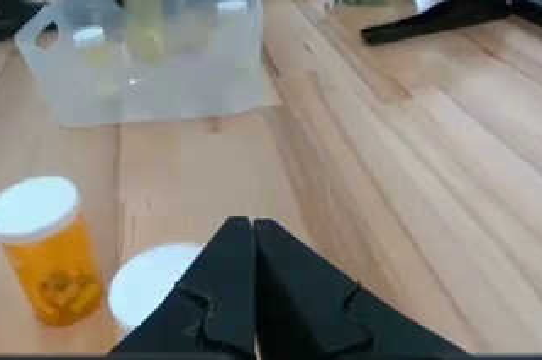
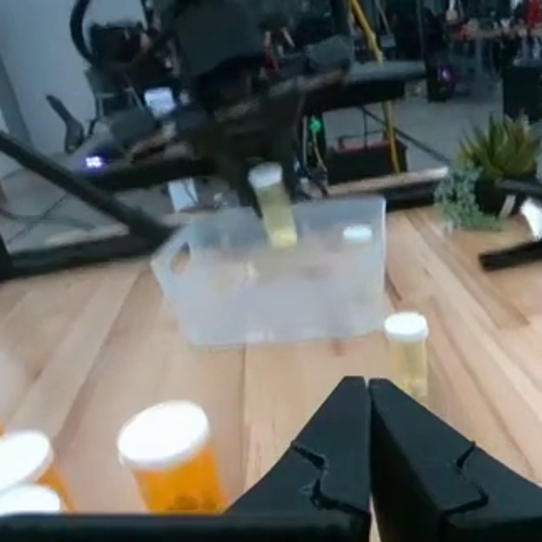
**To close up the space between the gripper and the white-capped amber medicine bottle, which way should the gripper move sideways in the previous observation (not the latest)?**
left

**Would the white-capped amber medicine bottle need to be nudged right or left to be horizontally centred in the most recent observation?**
left

